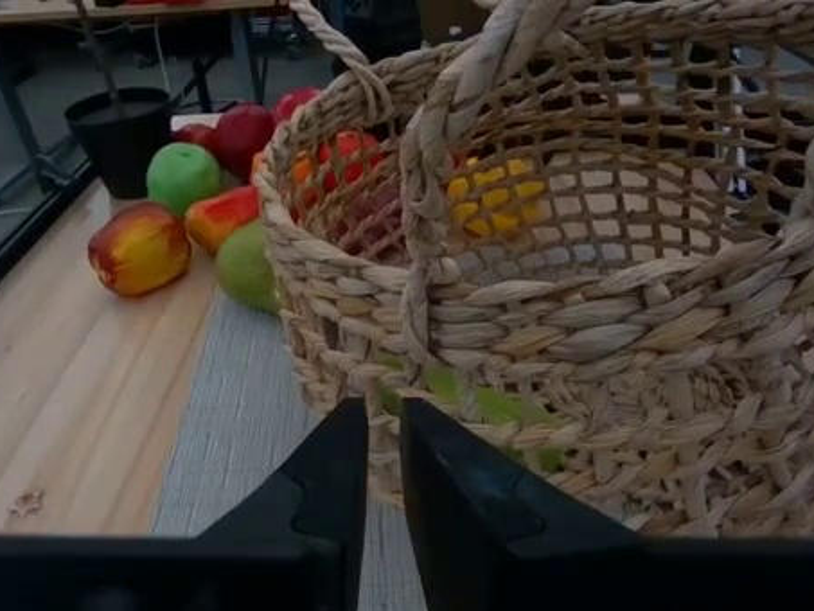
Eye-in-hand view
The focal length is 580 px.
Q1. Which side edge of the image, right or left, would the green apple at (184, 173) reach if pushed sideways along the longest route out?
A1. right

Q2. If the camera turned away from the red-and-yellow fruit at (141, 245) by mistake, from which edge of the view would the red-and-yellow fruit at (141, 245) leave, right or left?
A2. left

Q3. With the camera held level facing south, which way from centre lies the green apple, east or west?
A3. east

Q4. If the hand sits mid-frame, which side of it, left or right, has less room to spare because of the red-and-yellow fruit at (141, 245)?
A4. left

